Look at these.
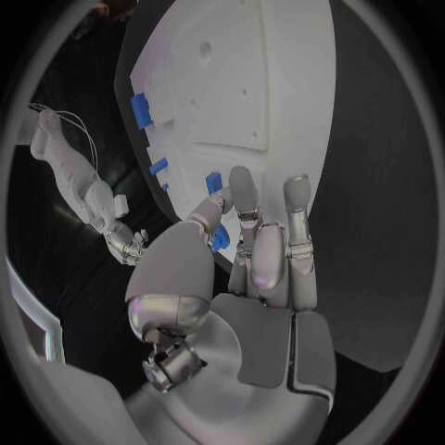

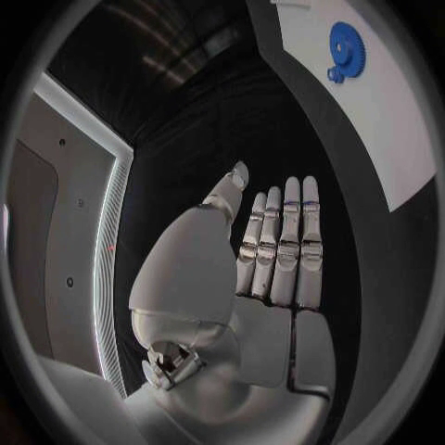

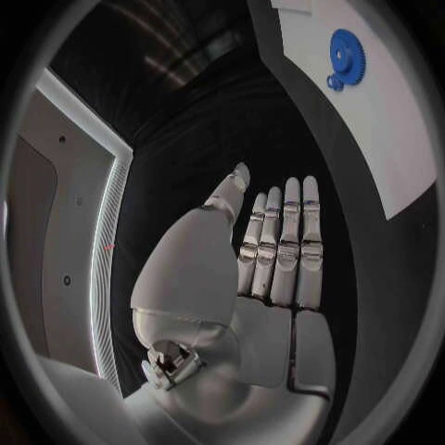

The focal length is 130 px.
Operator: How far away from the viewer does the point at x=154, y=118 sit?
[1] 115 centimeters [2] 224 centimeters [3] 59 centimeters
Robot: [1]
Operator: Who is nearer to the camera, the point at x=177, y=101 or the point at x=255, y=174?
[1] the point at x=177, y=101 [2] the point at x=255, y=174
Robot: [2]
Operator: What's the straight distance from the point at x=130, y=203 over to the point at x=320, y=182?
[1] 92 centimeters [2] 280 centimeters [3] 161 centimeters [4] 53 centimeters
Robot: [3]
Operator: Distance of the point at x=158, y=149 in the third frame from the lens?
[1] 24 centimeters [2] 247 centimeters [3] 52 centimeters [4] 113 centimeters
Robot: [4]
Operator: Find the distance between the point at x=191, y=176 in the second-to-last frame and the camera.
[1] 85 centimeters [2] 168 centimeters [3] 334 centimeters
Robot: [1]
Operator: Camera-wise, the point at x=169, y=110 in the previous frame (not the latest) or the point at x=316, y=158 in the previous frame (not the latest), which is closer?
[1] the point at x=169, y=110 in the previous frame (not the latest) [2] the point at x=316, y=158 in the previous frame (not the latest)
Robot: [2]
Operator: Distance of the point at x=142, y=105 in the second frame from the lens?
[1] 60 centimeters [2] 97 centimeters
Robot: [2]
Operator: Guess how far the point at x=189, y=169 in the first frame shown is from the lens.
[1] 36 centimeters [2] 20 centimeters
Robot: [2]
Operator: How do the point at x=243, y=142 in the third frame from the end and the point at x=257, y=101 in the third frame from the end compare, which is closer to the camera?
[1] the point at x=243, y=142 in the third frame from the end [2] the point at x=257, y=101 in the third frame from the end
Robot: [2]
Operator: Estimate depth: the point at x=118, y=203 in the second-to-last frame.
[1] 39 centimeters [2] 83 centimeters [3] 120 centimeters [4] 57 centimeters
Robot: [3]
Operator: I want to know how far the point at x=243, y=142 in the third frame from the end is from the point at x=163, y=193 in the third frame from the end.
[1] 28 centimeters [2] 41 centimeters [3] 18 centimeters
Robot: [2]
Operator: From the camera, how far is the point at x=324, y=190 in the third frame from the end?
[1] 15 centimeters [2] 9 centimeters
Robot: [2]
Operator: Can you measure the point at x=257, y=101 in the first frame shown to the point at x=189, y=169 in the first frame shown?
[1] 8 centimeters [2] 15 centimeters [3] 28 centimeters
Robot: [2]
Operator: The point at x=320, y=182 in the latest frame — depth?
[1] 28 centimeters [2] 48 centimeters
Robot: [2]
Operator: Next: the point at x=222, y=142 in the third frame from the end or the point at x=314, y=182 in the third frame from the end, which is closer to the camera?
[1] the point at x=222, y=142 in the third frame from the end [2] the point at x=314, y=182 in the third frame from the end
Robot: [2]
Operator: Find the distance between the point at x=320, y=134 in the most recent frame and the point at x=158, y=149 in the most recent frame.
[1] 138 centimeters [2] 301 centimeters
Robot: [1]
